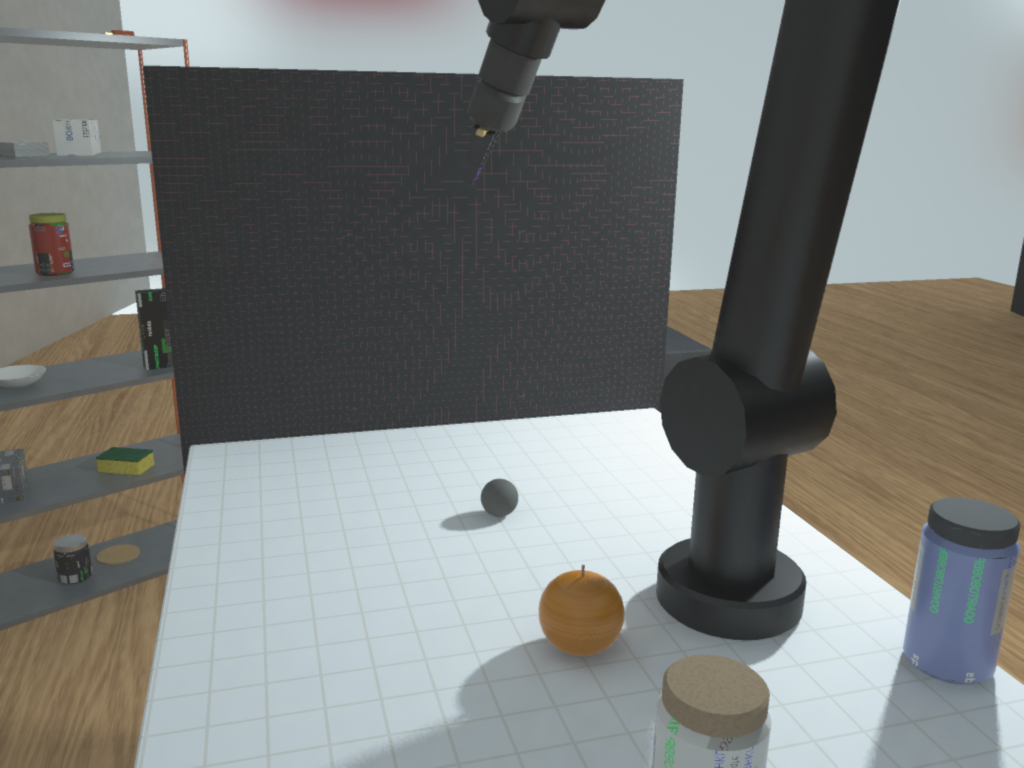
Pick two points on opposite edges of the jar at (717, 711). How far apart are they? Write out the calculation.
Actual size ≈ 6.2 cm
Endpoints: (656, 711), (767, 711)
Size in pixels = 767 − 656 = 111 px
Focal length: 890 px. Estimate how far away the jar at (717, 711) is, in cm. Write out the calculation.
Depth = focal length × actual size / size in pixels = 890 × 6.2 / 111 = 49.7 cm
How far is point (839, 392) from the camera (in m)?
3.61
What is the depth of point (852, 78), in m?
0.58
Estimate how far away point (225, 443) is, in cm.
112.3
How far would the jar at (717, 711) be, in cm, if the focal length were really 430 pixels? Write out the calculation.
Depth = focal length × actual size / size in pixels = 430 × 6.2 / 111 = 24.0 cm
